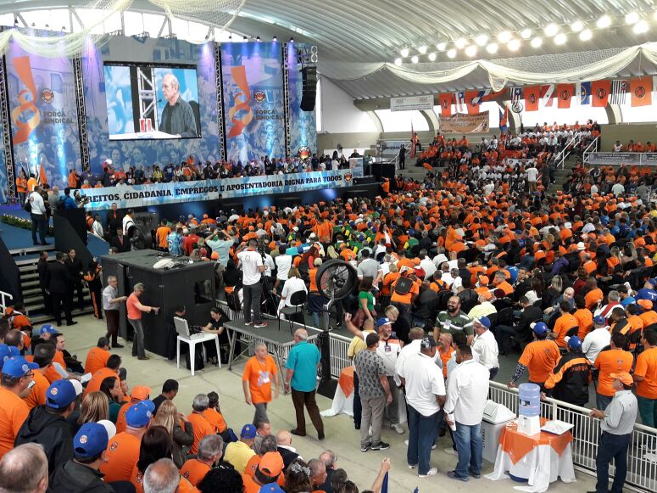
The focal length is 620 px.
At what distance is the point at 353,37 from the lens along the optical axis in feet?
102

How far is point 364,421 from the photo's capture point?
6922 mm

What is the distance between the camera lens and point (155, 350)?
1026 centimetres

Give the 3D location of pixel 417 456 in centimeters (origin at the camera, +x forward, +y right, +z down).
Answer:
(665, 93, 222)

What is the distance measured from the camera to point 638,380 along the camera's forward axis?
21.4 feet

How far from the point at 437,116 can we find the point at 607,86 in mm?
15494

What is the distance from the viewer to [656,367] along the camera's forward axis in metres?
6.50

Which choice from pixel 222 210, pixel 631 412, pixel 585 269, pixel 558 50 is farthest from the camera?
pixel 558 50

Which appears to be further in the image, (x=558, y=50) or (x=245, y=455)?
(x=558, y=50)

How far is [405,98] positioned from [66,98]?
16.9 metres

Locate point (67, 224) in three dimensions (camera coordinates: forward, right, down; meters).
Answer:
(13.68, -5.87, -0.50)

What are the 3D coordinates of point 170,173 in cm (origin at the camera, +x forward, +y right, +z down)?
(2366, -607, -281)

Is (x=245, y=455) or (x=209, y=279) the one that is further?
(x=209, y=279)

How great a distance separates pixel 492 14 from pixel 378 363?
21017 mm

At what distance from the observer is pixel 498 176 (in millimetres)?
26039

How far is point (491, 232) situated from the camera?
44.9 ft

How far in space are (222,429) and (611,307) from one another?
5.36 m

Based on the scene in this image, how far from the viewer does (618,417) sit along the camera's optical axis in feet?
18.6

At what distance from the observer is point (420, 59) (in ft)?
98.1

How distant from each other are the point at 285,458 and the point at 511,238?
9.54 metres

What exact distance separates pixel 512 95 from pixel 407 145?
8.67 metres

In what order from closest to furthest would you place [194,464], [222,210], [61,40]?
1. [194,464]
2. [61,40]
3. [222,210]

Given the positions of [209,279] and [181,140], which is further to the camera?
[181,140]
